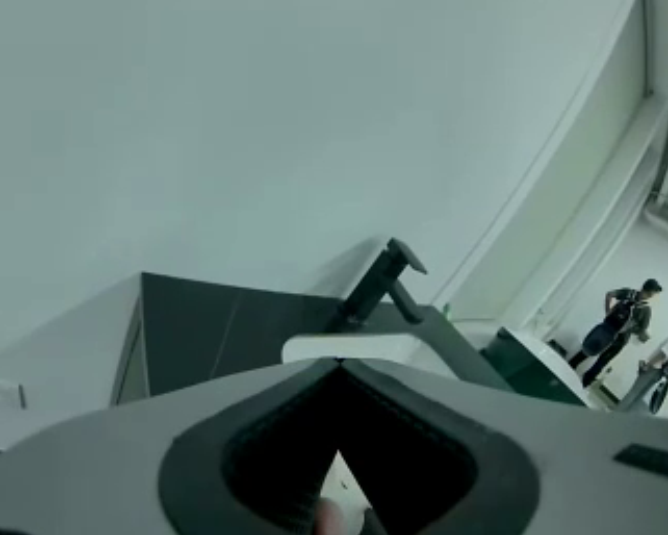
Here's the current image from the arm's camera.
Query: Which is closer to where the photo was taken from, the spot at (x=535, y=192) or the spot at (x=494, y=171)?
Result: The spot at (x=494, y=171)
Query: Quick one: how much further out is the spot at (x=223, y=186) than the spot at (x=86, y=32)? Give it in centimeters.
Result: 18.6 cm
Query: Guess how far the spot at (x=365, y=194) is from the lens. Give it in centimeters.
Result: 51.1 cm
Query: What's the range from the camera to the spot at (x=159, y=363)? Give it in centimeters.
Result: 32.7 cm
